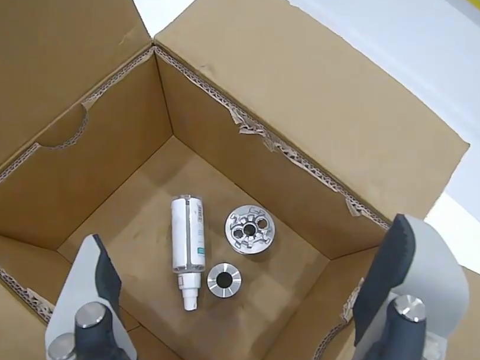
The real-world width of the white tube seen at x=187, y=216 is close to 4cm.
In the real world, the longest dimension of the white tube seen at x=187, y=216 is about 14cm.
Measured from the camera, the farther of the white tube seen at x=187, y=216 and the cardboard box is the white tube.
